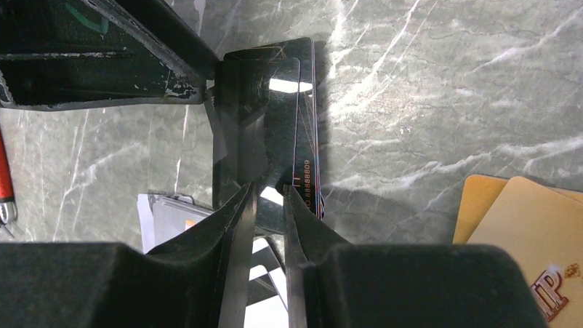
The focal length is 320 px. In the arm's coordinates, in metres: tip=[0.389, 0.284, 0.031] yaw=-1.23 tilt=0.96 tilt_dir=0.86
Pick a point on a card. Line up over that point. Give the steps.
Card: at (532, 222)
Where the gripper would land: (279, 188)
Error right in the picture ≈ 0.100 m
Error up in the picture ≈ 0.000 m
Picture right, in the arm's axes = (cos(yaw), sin(yaw)) = (cos(-1.23), sin(-1.23)) = (0.334, -0.942)
Picture up, in the arm's axes = (-sin(yaw), cos(yaw)) = (0.942, 0.334)
Move = error right × picture right + error up × picture up = 0.100 × (0.334, -0.942) + 0.000 × (0.942, 0.334) = (0.033, -0.094) m
New position = tip + move = (0.389, 0.284) + (0.033, -0.094) = (0.422, 0.190) m
Distance to move = √(0.033² + (-0.094)²) = 0.100 m
Lined up already (within 0.02 m)? 0.100 ≥ 0.02, so no
